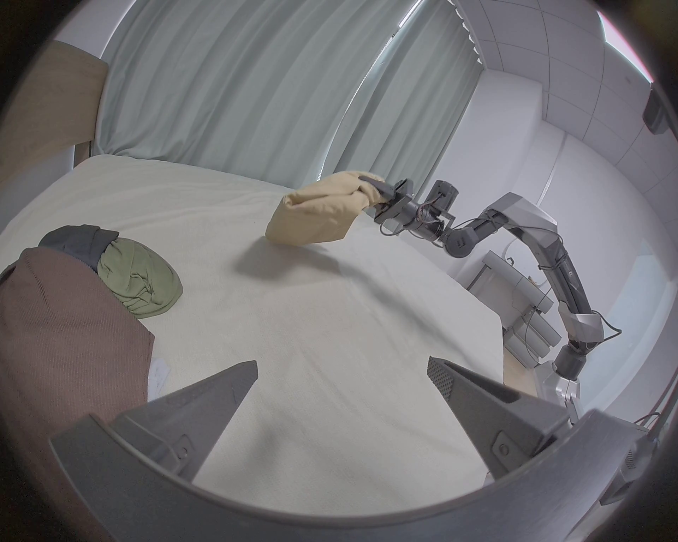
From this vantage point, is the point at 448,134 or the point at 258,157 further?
the point at 448,134

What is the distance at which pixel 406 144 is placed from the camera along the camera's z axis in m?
1.454

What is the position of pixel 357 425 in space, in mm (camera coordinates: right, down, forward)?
(22, 182, 176)

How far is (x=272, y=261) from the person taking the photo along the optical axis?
0.368 metres

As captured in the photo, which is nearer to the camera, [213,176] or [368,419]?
[368,419]

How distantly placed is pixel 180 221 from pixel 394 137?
1675mm

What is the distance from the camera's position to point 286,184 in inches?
45.73

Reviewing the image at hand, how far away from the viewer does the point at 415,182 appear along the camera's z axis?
5.914ft

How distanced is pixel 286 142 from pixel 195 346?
3.946 ft

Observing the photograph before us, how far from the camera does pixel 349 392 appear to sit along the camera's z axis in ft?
0.692

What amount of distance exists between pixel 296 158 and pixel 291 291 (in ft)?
3.631

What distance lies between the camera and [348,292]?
0.400 meters

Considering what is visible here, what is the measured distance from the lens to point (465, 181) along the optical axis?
165.2 centimetres

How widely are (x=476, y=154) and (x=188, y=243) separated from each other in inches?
99.07

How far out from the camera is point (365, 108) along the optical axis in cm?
103.8

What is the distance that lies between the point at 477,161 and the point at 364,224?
1.702 m

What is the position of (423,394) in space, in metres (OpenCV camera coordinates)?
(0.139, 0.201, 0.249)

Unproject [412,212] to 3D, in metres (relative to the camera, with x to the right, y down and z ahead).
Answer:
(0.154, -0.124, 0.359)

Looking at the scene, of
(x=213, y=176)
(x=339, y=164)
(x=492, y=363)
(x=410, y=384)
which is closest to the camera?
(x=410, y=384)

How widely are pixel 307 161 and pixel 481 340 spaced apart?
1.357 m

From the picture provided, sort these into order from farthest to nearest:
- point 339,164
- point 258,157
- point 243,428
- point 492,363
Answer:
point 339,164 > point 258,157 > point 492,363 > point 243,428

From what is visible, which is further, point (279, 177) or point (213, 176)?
point (279, 177)

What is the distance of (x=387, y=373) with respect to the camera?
0.261 metres
